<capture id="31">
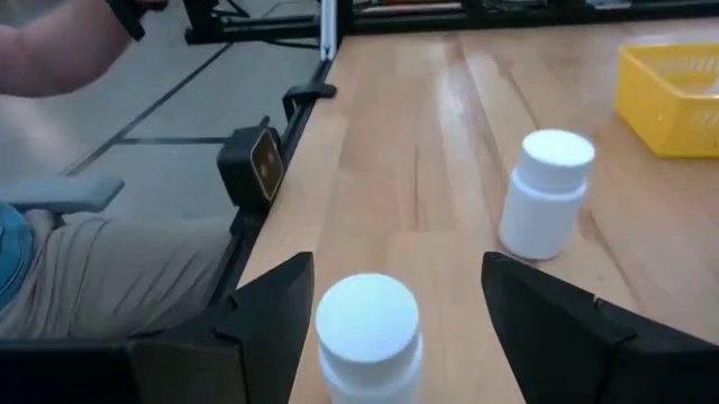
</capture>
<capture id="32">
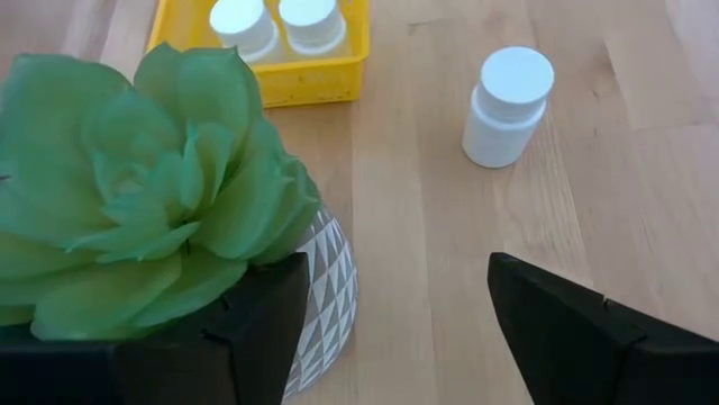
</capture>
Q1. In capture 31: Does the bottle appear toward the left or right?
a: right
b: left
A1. a

